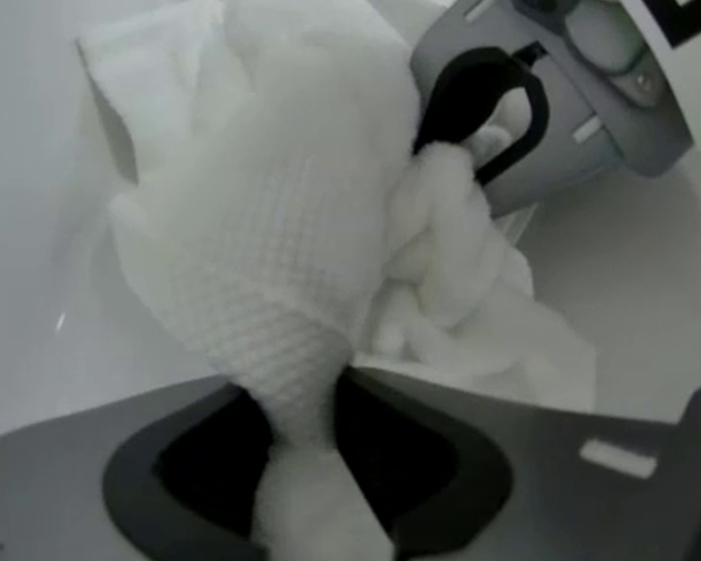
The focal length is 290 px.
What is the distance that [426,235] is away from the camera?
0.387 ft

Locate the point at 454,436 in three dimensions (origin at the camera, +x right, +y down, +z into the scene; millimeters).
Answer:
(27, 40, 73)

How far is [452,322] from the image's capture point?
12.4 cm

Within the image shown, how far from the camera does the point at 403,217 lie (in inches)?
4.58

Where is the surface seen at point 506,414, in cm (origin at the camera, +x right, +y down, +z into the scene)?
(4.4, 3.8, 7.8)

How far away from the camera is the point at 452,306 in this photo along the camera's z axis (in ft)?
0.401

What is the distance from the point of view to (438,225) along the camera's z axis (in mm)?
117

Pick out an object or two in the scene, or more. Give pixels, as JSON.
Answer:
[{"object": "waffle-weave towel", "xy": [248, 223]}]

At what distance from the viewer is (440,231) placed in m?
0.118

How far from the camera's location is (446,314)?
0.123 metres

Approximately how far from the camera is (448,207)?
117mm
